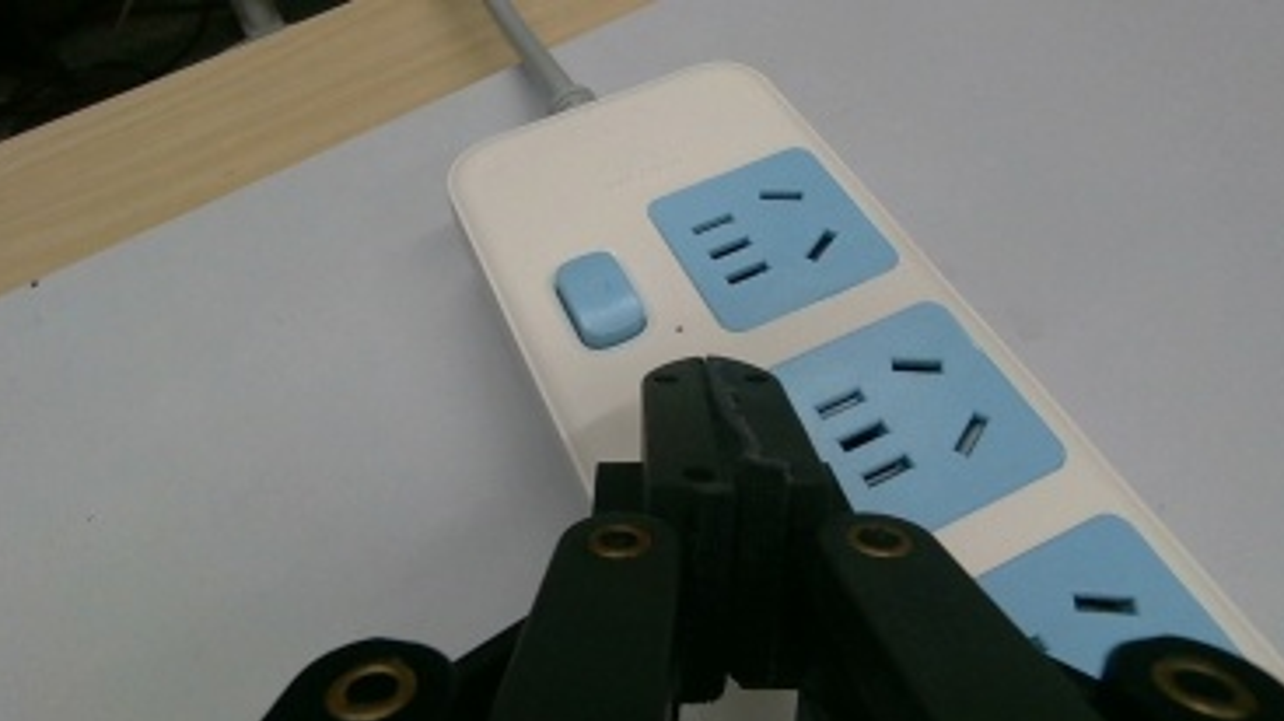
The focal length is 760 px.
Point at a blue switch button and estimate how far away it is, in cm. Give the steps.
Location: (596, 295)
Edge pixels: (568, 316), (630, 284)
Size in pixels = sqrt((630 - 568)**2 + (316 - 284)**2) = 70 px
True size ~ 1.2 cm
Distance = focal length * true size / size in pixels = 760 * 1.2 / 70 = 13.0 cm
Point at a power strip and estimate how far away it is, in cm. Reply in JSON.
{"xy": [680, 232], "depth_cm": 13.7}
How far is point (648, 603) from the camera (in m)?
0.064
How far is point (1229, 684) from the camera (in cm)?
5.9
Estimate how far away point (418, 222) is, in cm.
18.6
